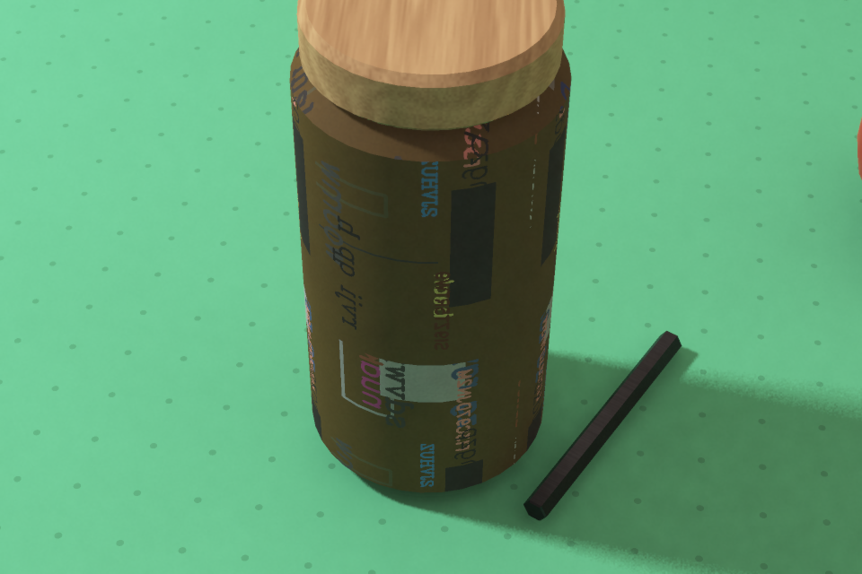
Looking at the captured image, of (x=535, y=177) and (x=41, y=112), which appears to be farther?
(x=41, y=112)

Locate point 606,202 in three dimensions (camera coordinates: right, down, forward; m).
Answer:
(0.057, -0.028, 0.518)

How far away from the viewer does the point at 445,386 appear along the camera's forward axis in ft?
1.294

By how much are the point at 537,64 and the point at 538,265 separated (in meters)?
0.060

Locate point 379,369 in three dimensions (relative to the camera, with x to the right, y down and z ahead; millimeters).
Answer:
(-13, 21, 393)

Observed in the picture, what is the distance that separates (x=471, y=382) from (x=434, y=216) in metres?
0.058

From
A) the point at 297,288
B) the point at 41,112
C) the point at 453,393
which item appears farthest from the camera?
the point at 41,112

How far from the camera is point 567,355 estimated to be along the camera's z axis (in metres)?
0.468

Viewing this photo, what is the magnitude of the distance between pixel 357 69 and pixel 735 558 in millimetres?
172

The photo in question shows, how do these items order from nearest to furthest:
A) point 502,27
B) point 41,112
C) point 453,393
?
point 502,27
point 453,393
point 41,112

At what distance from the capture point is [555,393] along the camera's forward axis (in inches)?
18.02

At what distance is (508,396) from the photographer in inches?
16.06

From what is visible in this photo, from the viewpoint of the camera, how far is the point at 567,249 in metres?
0.501

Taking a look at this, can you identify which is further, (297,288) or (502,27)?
(297,288)

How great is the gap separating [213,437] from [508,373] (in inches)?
3.70

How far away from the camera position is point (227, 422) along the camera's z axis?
0.449 meters

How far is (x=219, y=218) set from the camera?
51.1 centimetres

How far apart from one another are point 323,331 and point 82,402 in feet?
0.306

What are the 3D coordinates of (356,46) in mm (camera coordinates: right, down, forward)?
(-16, -52, 340)

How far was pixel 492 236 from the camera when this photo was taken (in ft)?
1.192

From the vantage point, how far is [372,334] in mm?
386

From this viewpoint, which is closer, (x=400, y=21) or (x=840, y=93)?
(x=400, y=21)

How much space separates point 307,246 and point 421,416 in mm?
53
